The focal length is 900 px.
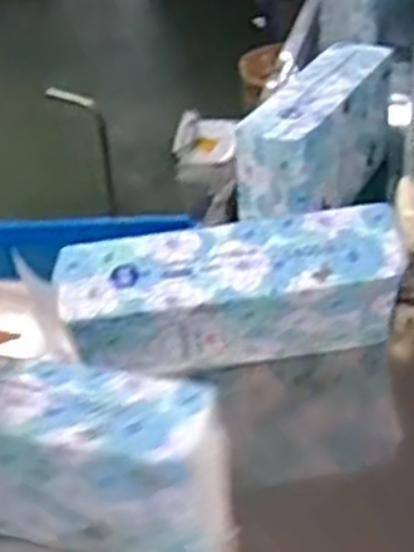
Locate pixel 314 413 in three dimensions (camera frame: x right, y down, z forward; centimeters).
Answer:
(12.5, 16.0, 103.8)

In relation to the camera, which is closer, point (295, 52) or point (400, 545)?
point (400, 545)

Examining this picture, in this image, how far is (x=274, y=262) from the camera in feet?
2.964

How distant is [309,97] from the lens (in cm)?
110.2

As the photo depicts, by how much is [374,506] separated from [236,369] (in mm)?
265

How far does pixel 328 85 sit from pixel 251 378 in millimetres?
387

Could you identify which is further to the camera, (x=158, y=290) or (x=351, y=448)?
(x=351, y=448)

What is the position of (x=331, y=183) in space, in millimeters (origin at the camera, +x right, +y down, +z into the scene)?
(153, -113, 1096)

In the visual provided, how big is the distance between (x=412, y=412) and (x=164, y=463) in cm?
56.5

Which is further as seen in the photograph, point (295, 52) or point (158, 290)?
point (295, 52)

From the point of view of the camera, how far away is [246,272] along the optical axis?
886mm

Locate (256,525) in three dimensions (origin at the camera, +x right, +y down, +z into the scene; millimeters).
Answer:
(56, 282, 1010)

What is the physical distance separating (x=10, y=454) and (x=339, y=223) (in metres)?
0.399

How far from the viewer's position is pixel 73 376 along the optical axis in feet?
2.610

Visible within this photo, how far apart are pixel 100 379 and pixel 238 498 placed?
0.972ft

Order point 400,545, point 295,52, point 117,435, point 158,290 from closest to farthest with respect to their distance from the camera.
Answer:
1. point 117,435
2. point 158,290
3. point 400,545
4. point 295,52

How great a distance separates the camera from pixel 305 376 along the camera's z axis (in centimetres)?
102.2

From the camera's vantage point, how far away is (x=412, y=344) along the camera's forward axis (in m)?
1.165

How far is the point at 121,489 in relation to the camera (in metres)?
0.743

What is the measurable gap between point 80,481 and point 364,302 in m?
0.357

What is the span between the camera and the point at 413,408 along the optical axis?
1.191 metres

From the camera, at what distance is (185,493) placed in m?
0.740

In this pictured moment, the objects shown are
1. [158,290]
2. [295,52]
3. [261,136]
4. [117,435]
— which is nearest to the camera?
[117,435]
